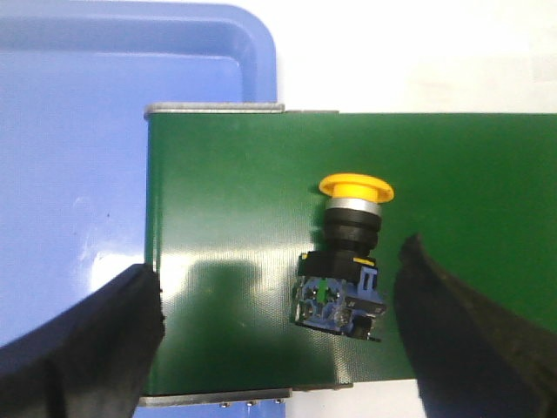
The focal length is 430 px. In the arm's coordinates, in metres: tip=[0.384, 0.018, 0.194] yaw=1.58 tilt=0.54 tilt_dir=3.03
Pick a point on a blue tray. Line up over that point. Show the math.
Blue tray: at (83, 64)
Spot straight below the gripper: (256, 291)
Error right in the image ~ -0.120 m
Error up in the image ~ 0.145 m
Image right, in the arm's axes = (cos(yaw), sin(yaw)) = (cos(1.58), sin(1.58)) = (-0.009, 1.000)
Image up, in the arm's axes = (-sin(yaw), cos(yaw)) = (-1.000, -0.009)
Move = error right * image right + error up * image up = -0.120 * (-0.009, 1.000) + 0.145 * (-1.000, -0.009) = (-0.144, -0.121) m
Goal = tip + move = (0.384, 0.018) + (-0.144, -0.121) = (0.240, -0.103) m
Length of the move = sqrt((-0.144)**2 + (-0.121)**2) = 0.188 m
Lined up before the move (within 0.02 m)? 0.188 >= 0.02, so no
